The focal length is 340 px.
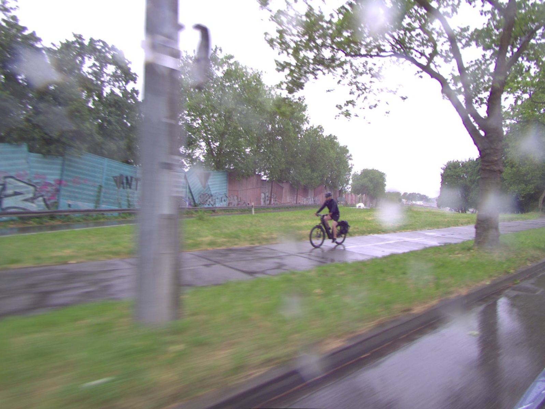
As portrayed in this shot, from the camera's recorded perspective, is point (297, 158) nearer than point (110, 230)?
No

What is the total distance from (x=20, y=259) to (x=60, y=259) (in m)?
1.06

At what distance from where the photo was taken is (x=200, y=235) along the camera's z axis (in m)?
13.5

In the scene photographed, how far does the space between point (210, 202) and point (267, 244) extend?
27909 mm

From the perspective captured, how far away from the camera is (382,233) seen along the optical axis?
15062mm

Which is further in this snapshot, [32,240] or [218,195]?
[218,195]

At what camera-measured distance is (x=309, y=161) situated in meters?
65.3

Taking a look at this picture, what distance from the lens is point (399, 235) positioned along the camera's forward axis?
14.8 m

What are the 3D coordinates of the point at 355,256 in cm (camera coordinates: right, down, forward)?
(236, 142, 951)

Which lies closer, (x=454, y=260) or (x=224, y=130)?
(x=454, y=260)

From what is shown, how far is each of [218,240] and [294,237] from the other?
318 centimetres

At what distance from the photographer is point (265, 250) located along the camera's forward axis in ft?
32.4

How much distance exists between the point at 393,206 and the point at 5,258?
144 feet

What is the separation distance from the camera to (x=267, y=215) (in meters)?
28.9

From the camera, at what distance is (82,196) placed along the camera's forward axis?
79.9 feet

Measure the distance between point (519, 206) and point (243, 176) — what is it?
51.6m

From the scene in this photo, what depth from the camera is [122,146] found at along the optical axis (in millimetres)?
31825

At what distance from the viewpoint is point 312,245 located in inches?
444

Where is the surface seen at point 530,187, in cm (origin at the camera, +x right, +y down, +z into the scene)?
(4136, -259, 5269)

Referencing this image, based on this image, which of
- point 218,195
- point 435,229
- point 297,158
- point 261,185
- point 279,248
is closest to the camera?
point 279,248

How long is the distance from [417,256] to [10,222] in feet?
71.9

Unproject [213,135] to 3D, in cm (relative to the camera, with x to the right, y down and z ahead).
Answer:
(-648, -737, 3754)

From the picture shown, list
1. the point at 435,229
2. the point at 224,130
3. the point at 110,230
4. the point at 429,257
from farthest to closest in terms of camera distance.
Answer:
1. the point at 224,130
2. the point at 435,229
3. the point at 110,230
4. the point at 429,257
